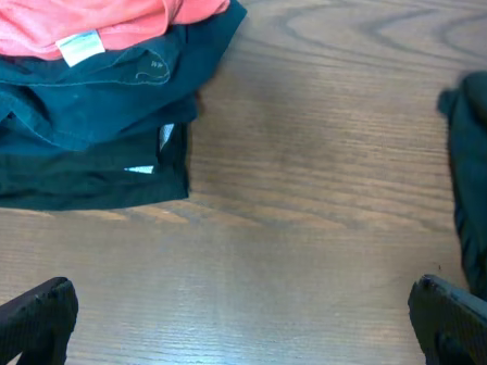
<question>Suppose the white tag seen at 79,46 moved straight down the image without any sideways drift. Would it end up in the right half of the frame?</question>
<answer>no</answer>
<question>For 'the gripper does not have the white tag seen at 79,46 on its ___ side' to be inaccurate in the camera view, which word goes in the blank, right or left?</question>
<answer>left</answer>
